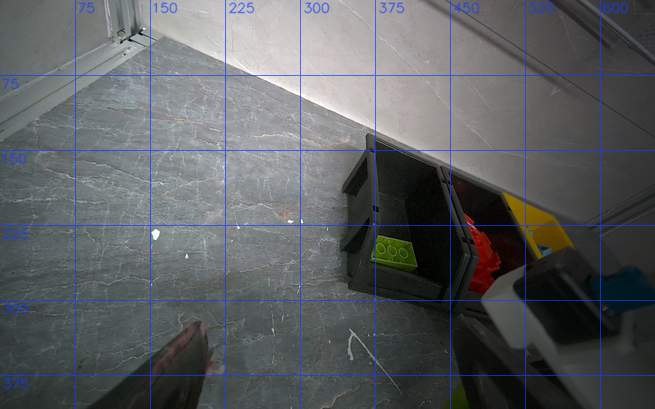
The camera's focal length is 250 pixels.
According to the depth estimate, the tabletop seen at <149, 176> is 26.6 cm from the camera.
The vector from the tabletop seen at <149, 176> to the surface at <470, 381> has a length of 30.5 cm.
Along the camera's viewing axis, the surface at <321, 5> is 40.2 cm out.
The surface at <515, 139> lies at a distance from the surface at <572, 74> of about 13.8 cm.
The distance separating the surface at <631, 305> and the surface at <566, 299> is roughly 2.5 cm.
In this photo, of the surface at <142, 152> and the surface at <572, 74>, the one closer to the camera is the surface at <142, 152>.
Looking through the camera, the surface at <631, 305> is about 10.7 cm away.
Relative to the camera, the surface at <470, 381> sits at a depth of 8.3 cm.
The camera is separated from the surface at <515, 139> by 54.3 cm.
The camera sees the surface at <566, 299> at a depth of 11.2 cm.
